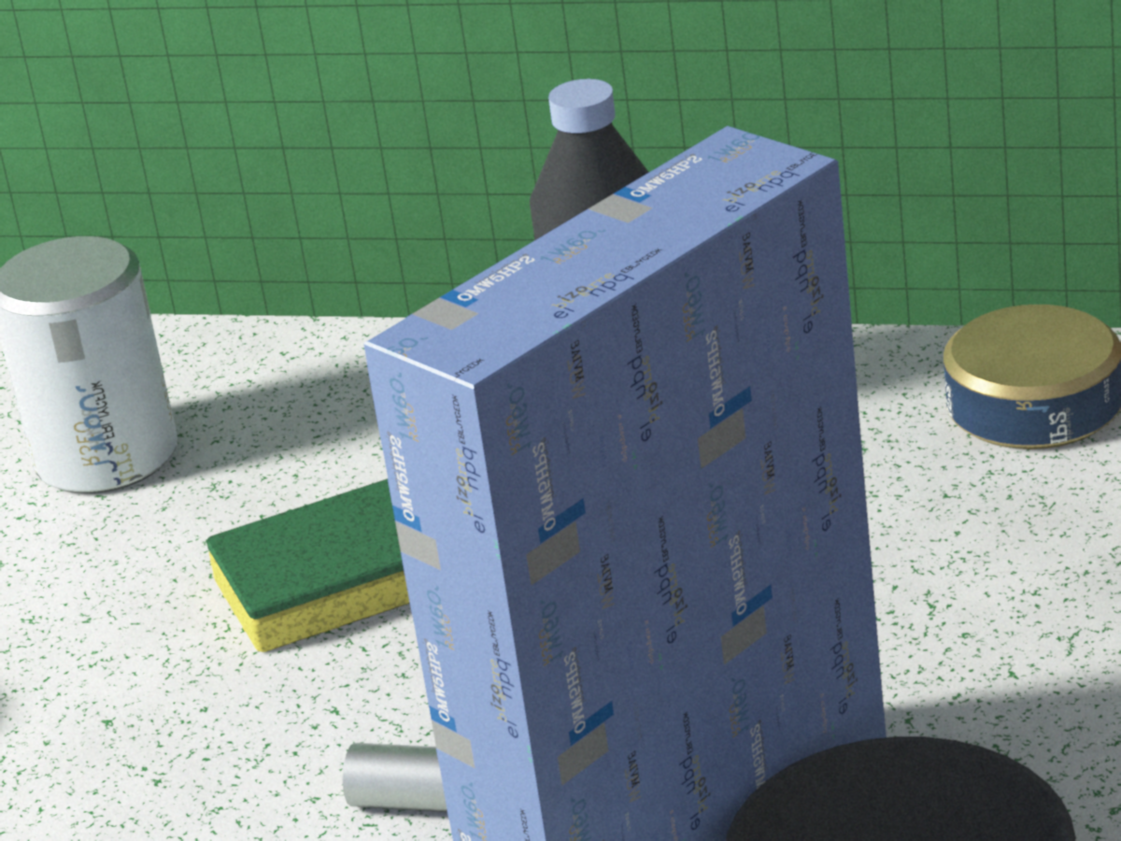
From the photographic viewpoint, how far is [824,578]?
1.213 metres

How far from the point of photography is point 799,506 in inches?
46.71

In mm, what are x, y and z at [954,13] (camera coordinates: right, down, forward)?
(231, -238, 1819)

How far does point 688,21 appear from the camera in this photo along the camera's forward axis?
1.862m

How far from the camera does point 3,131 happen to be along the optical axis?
6.630 ft

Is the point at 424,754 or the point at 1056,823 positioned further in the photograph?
the point at 424,754

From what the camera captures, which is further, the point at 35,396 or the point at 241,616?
the point at 35,396

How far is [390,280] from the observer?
2013mm

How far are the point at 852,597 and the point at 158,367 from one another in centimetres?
45.3

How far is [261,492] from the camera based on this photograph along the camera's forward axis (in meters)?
1.528

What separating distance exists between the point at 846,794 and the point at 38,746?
0.371 m

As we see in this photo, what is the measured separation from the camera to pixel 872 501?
4.777ft

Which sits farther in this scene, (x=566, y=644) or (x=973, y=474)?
(x=973, y=474)

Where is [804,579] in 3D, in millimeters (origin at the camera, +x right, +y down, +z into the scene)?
(95, 62, 1204)

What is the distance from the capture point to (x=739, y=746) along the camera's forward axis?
3.954ft

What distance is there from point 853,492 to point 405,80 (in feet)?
2.583

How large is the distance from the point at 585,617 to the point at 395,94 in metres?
0.876
